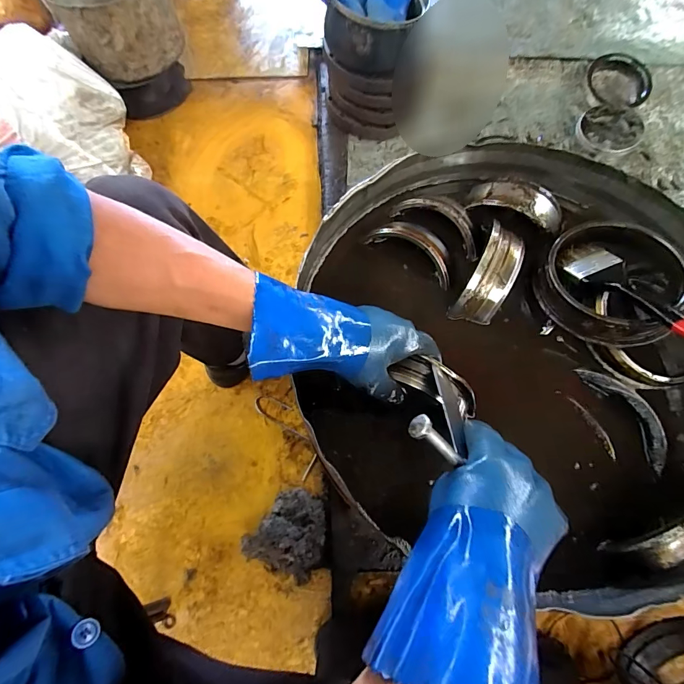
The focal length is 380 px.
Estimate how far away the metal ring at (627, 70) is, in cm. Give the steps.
Edge pixels: (586, 80), (652, 80)
Real size ≈ 18.6 cm
Size in pixels = 652 - 586 = 66 px
Distance from the camera = focal length × real size / size in pixels = 380 × 18.6 / 66 = 107.1 cm
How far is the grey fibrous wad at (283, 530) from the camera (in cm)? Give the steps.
Edge pixels: (315, 494), (271, 571)
Real size ≈ 17.1 cm
Size in pixels = √((315 - 271)² + (571 - 494)²) = 89 px
Distance from the camera = focal length × real size / size in pixels = 380 × 17.1 / 89 = 73.0 cm
